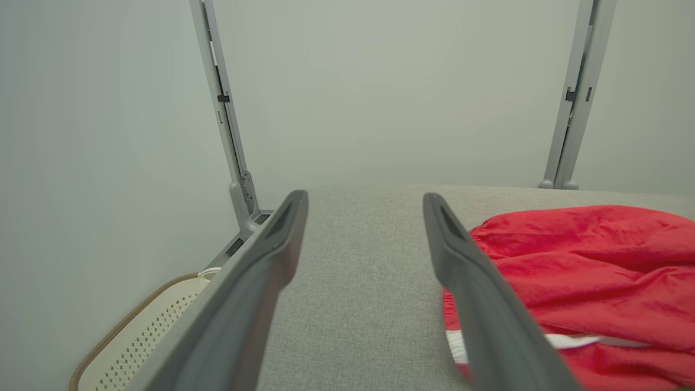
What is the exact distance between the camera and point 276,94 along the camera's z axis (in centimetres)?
88.6

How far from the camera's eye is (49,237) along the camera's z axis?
44.1 centimetres

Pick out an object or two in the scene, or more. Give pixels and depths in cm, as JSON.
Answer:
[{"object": "basket", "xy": [137, 343], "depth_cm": 57.2}, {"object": "red shorts", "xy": [616, 267], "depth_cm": 25.7}]

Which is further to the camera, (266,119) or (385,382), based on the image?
(266,119)

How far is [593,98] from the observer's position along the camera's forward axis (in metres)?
0.696

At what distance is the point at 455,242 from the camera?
0.278ft

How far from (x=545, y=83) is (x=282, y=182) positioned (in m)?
0.840

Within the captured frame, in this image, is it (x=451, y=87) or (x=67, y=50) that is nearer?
(x=67, y=50)

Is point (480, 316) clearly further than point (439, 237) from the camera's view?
No

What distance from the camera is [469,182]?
87.2 centimetres

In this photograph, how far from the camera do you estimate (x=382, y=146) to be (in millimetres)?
884

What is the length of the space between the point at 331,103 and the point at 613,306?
78.3 centimetres

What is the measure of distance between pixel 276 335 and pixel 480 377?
0.254 m

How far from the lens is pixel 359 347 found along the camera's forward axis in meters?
0.259

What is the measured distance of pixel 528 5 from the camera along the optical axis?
65.0cm

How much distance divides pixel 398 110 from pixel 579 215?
59.1 cm

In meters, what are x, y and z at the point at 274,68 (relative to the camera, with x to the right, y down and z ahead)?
(-0.216, -0.378, 0.852)

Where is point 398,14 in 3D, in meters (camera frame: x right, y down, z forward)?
(0.132, -0.468, 0.721)
